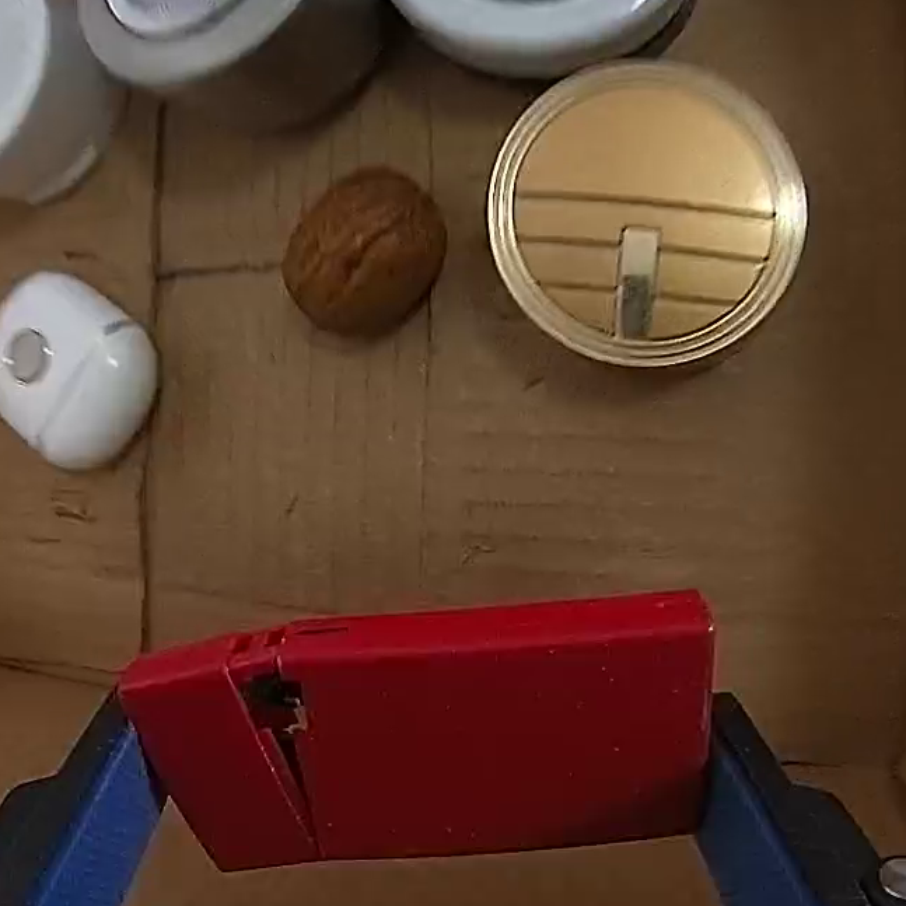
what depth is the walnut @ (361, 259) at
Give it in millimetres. Close to 191 millimetres.
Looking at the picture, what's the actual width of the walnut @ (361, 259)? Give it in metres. That'd be about 0.034 metres.
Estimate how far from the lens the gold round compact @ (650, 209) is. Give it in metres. Looks like 0.159 metres.
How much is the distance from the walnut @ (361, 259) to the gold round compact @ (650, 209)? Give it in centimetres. Straight line: 6.6 centimetres.
